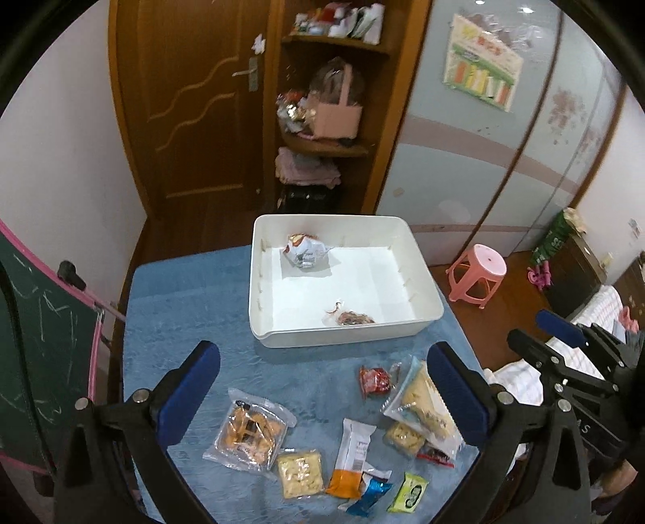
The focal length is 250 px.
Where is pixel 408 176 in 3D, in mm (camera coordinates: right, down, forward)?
(340, -376, 872)

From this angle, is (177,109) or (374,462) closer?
(374,462)

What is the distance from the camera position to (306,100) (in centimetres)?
88.5

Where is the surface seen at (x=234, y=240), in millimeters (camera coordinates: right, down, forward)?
(-509, -190, 1398)

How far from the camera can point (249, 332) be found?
1.351ft

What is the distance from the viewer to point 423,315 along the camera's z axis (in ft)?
1.403

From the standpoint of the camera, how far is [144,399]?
0.200ft

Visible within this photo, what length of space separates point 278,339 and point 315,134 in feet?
2.560

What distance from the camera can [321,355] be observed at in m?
0.402

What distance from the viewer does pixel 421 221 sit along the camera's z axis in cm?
110.7

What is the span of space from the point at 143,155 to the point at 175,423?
1.555 m

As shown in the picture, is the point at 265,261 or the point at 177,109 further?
the point at 177,109

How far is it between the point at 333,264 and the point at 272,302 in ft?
0.497

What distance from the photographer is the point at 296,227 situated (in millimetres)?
485

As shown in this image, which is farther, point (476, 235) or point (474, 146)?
point (476, 235)

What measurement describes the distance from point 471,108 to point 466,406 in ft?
3.285

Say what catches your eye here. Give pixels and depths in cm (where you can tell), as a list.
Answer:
- crinkled wrapper [304, 252]: 46.2 cm
- square cracker pack [300, 474]: 25.8 cm
- red sweet [375, 381]: 35.4 cm
- white plastic bin [427, 306]: 41.6 cm
- small clear pouch [350, 319]
- fuzzy blue cloth [182, 306]: 41.9 cm

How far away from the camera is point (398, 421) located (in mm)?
317
